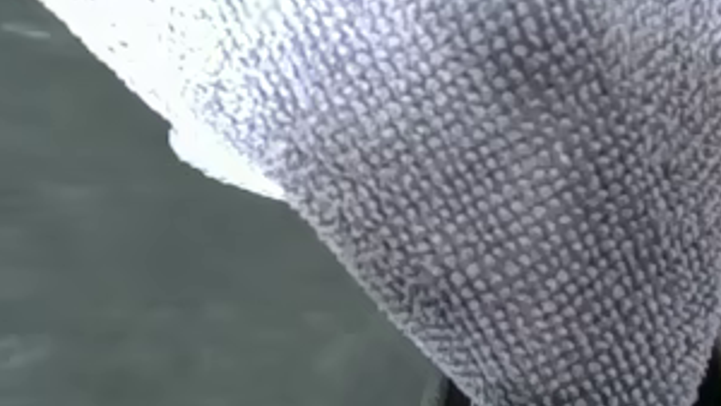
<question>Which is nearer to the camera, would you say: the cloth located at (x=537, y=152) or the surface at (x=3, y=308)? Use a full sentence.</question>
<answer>Of the cloth located at (x=537, y=152) and the surface at (x=3, y=308), the shallower in depth is the cloth located at (x=537, y=152).</answer>
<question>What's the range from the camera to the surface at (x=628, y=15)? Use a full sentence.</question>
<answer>The surface at (x=628, y=15) lies at roughly 6.8 centimeters from the camera.</answer>
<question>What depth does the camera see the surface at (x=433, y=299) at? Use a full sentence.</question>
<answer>The surface at (x=433, y=299) has a depth from the camera of 7.5 centimeters.</answer>
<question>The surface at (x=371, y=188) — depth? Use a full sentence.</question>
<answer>From the viewpoint of this photo, the surface at (x=371, y=188) is 7.5 centimeters away.</answer>
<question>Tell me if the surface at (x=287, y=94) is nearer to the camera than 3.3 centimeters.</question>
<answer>No.</answer>
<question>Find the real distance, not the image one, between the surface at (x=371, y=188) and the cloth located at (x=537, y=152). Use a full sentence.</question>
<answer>Taking depth into account, the surface at (x=371, y=188) and the cloth located at (x=537, y=152) are 1.6 centimeters apart.</answer>
